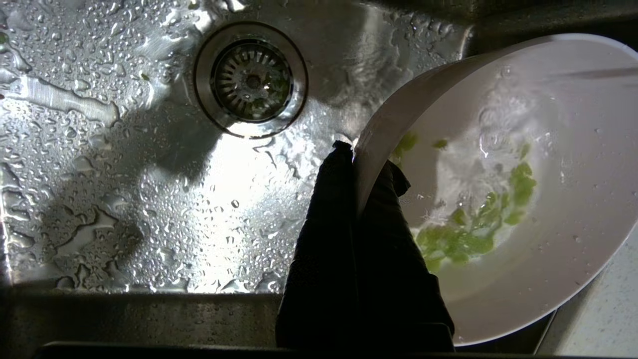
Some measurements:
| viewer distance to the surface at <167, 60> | 12.6 in |
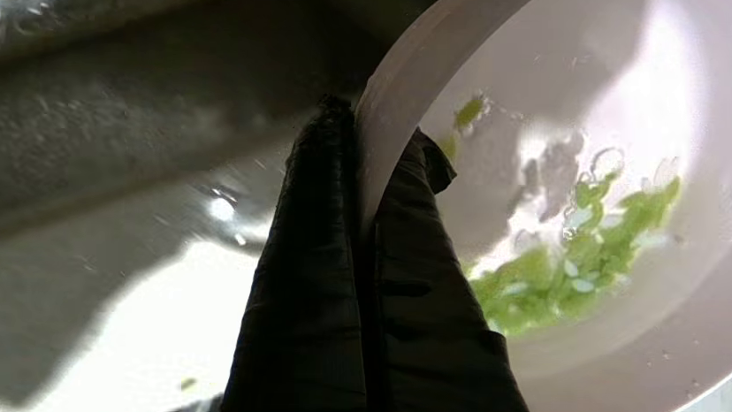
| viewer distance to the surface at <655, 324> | 7.5 in |
